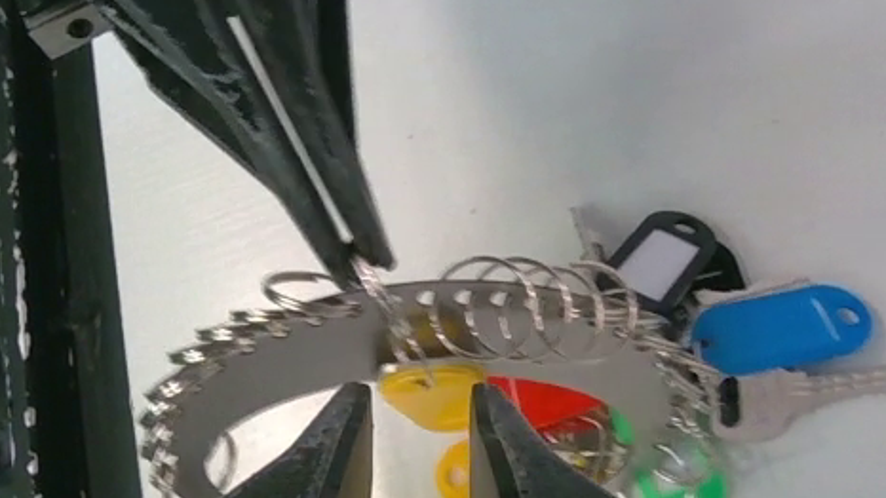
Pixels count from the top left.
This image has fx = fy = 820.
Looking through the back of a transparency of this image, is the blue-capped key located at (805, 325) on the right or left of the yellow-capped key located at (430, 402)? left
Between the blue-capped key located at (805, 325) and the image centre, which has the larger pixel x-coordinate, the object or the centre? the object
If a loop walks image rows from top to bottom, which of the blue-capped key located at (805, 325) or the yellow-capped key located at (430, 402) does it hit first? the blue-capped key
